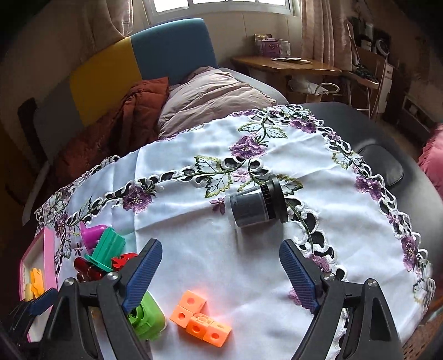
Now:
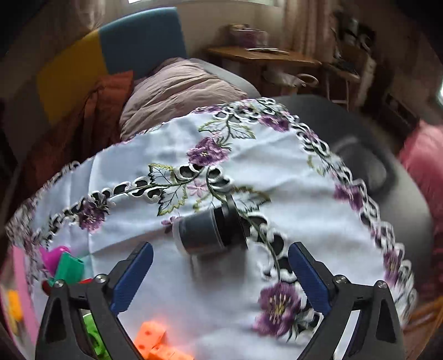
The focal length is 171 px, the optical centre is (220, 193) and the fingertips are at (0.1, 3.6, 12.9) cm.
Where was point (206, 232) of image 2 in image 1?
[255, 205]
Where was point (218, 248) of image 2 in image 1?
[263, 221]
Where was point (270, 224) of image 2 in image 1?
[304, 205]
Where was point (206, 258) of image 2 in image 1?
[249, 232]
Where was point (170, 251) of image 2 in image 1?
[215, 227]
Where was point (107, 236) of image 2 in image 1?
[153, 215]
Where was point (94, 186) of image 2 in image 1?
[141, 173]
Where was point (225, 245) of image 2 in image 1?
[270, 218]
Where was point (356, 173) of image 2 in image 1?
[375, 169]
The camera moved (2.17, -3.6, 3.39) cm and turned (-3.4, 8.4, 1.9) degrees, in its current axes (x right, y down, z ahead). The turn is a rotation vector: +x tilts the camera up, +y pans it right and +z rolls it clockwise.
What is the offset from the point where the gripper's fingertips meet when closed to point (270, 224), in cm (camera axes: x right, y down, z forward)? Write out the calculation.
Match in image 1: (304, 205)
Lens distortion: small
With the camera's turn undone = (304, 205) rotated by (3.4, -8.4, -1.9) degrees = (275, 192)
Parallax in y = 192 - 224 = -32 px
Pixels from centre = 192 - 193 = -1 px
Depth = (focal length * move down - pixels from centre * move ahead) / parallax = (171 * (-3.6) - (-1) * 3.39) / (-32) = (-615.6 - (-3.39)) / (-32) = -612.21 / (-32) = 19.1 cm
Right of the camera ~ 5.9 cm
Down from the camera ~ 3.6 cm
From the fingertips = (right, down, depth) - fingertips = (5.9, 3.6, 19.1) - (0.1, 3.6, 12.9) = (5.8, 0.0, 6.2) cm
If I closed now, would that point be between the fingertips? no
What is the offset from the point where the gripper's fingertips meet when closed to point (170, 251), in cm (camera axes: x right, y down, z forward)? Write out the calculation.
Match in image 1: (215, 227)
Lens distortion: too large to triangulate
Depth ~ 18.1 cm
Right of the camera ~ -5.7 cm
Down from the camera ~ 6.6 cm
From the fingertips = (right, down, depth) - fingertips = (-5.7, 6.6, 18.1) - (0.1, 3.6, 12.9) = (-5.8, 3.0, 5.2) cm
If I closed now, would that point be between the fingertips? no
